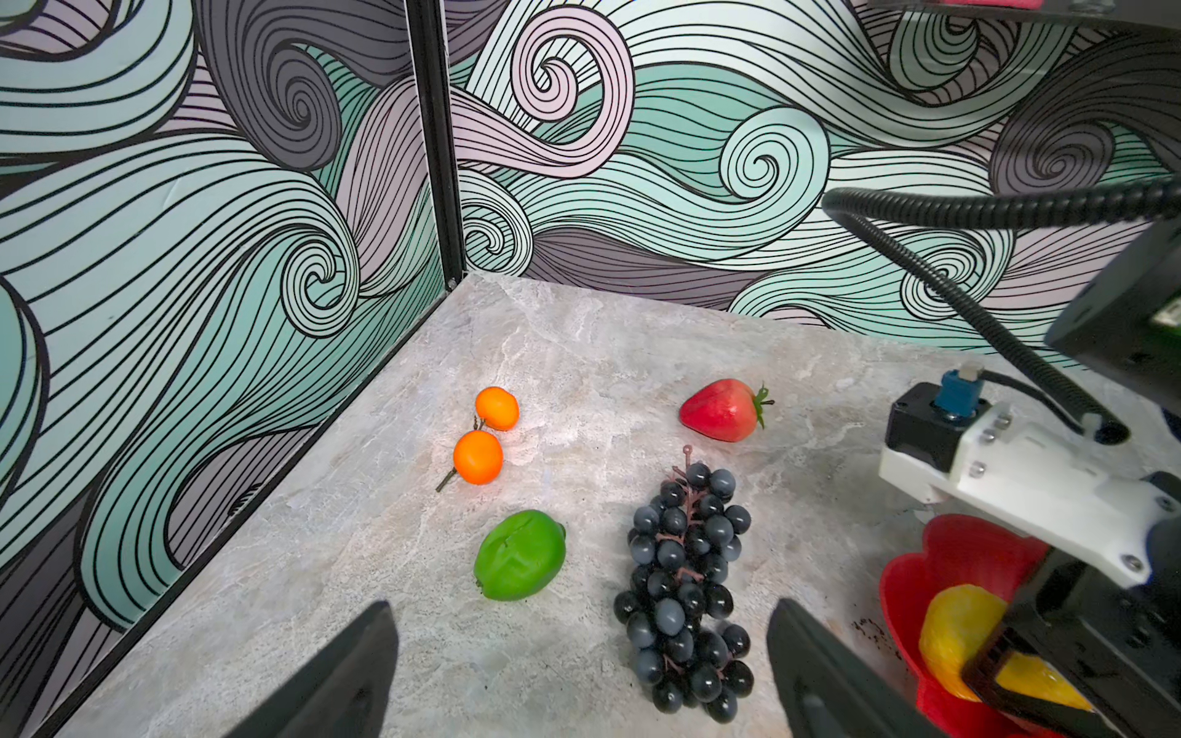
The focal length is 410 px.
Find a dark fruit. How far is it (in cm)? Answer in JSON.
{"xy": [735, 674], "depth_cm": 25.2}
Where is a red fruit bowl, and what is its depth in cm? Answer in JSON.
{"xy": [974, 551], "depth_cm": 29.8}
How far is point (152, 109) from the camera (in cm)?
27.0
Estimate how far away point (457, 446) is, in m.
0.352
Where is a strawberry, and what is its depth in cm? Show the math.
Position in the image: (723, 411)
Opposite edges: (718, 439), (733, 379)
Size in the image = √((733 - 718)² + (439 - 379)²) = 62 px
Real size ≈ 5.8 cm
Distance from the camera = focal length × real size / size in the image = 410 × 5.8 / 62 = 38.4 cm
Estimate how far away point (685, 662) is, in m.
0.247
